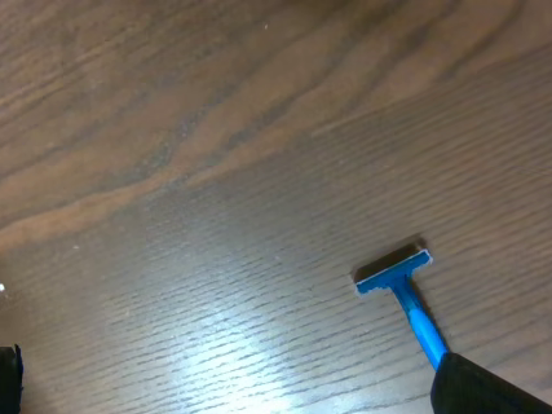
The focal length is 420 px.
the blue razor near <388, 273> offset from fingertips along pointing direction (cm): 13
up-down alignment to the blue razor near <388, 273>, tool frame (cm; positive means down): 4
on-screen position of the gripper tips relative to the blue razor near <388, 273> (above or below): below
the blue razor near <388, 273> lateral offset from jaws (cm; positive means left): -9
